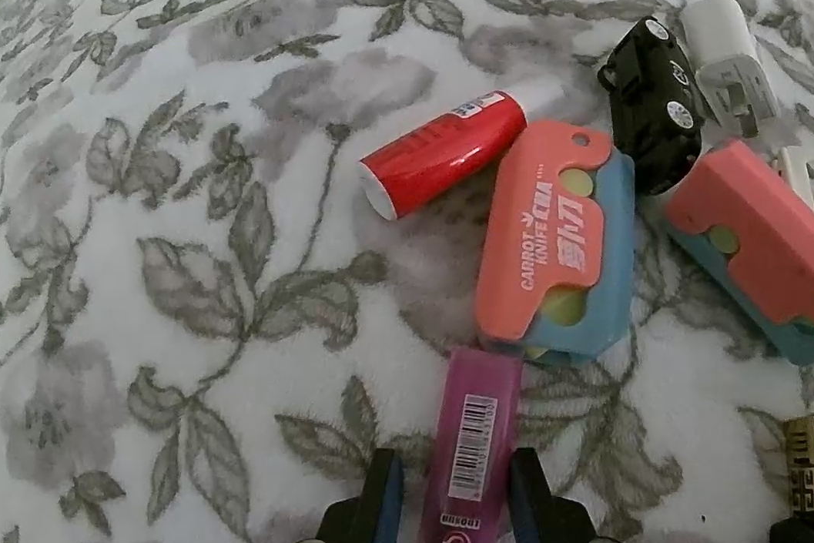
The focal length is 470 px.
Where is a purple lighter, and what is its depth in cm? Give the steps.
Pixel: (467, 478)
Opposite edges: (425, 494), (502, 507)
Apparent span = √((502 - 425)² + (507 - 494)²) = 78 px
Physical span ≈ 1.9 cm
Distance from the camera = focal length · physical span / apparent span = 470 · 1.9 / 78 = 11.4 cm
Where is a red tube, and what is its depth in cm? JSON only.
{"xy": [420, 165], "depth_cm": 12.6}
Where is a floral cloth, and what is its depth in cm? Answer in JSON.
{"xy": [133, 325], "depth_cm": 13.7}
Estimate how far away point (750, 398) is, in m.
0.13
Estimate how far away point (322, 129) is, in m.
0.15
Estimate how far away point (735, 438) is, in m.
0.12
